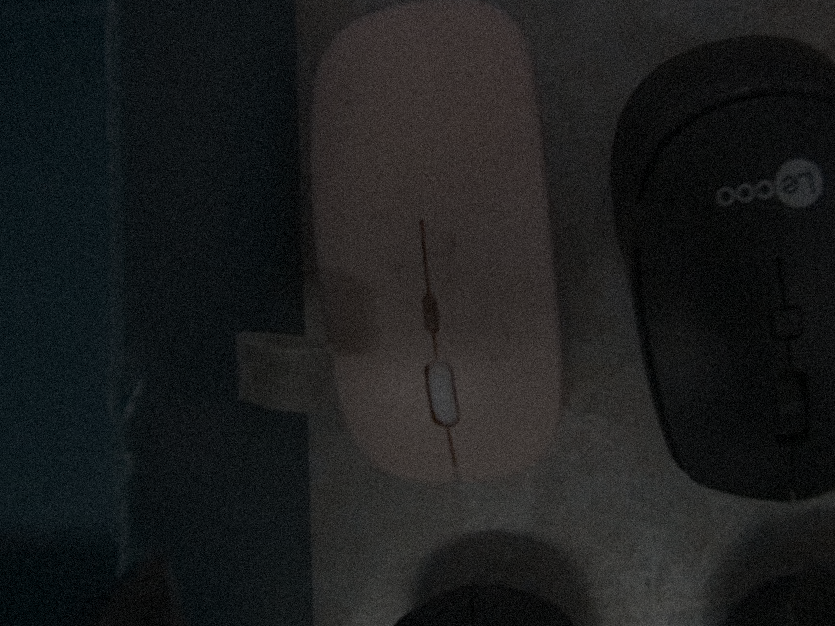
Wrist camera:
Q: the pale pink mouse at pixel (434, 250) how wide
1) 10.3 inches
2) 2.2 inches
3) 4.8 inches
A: 2)
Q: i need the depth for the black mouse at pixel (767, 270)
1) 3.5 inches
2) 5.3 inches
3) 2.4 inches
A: 2)
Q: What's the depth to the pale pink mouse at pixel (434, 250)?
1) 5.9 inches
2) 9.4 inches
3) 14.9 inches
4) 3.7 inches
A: 1)
